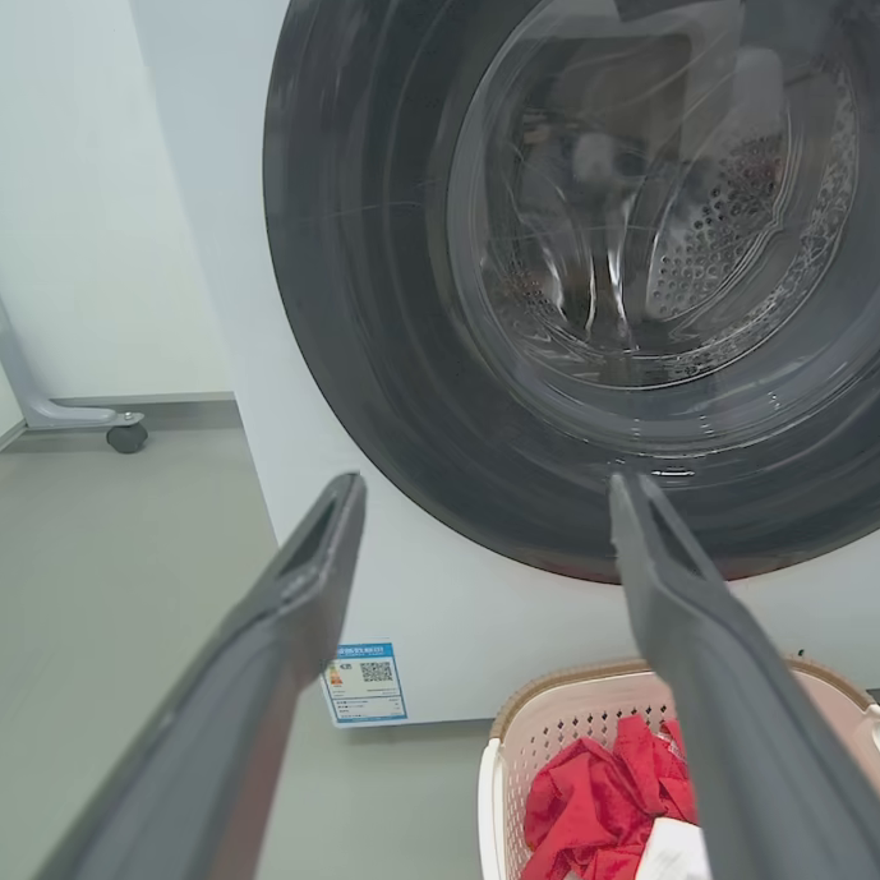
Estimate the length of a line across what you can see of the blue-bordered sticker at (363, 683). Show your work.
Physical size ≈ 6.8 cm
Edges: (325, 689), (398, 678)
Apparent size = √((398 − 325)² + (689 − 678)²) = 74 px
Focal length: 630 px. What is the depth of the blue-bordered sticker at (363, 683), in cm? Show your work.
Depth = focal length × physical size ÷ apparent size = 630 × 6.8 ÷ 74 = 57.9 cm
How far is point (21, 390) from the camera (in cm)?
106.4
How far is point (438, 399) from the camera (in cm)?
39.9
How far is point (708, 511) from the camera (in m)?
0.441
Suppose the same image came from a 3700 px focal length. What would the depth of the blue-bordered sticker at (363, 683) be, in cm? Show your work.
Depth = focal length × physical size ÷ apparent size = 3700 × 6.8 ÷ 74 = 340.0 cm
